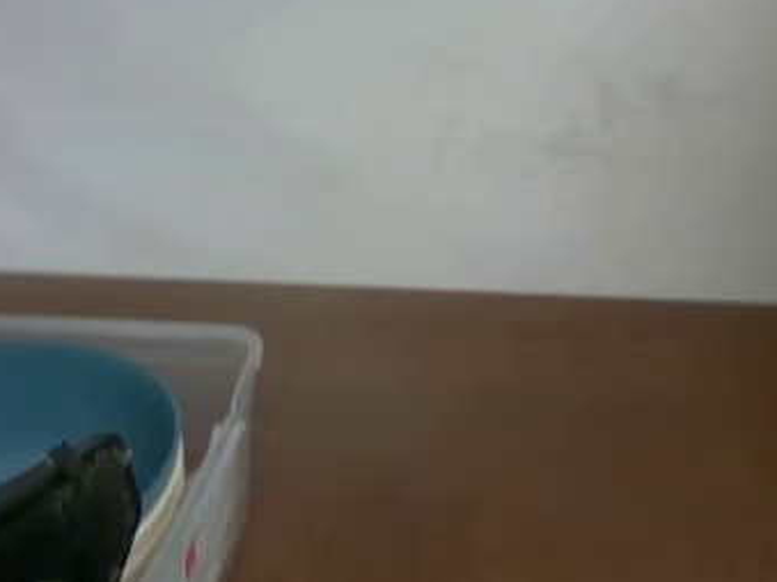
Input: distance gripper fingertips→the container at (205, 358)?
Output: It measures 29.5 cm.
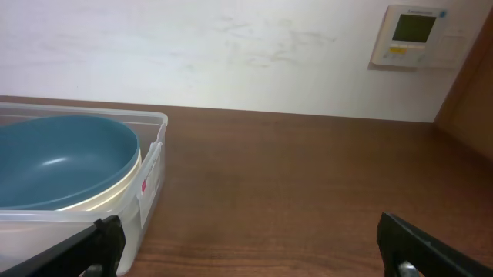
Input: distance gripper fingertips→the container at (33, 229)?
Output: It measures 19.4 cm.
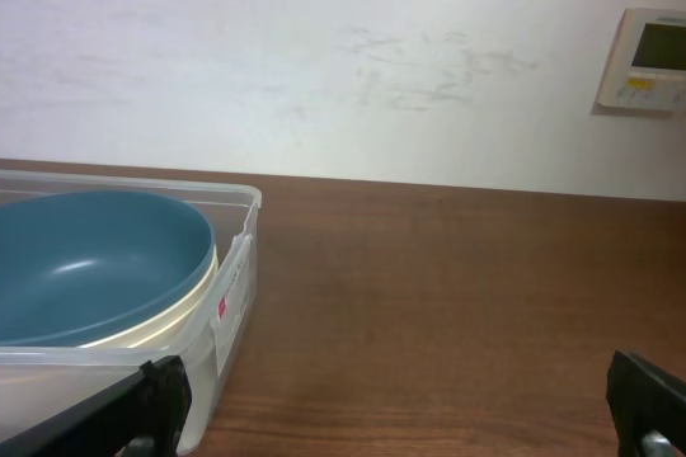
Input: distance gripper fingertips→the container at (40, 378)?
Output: It measures 19.4 cm.
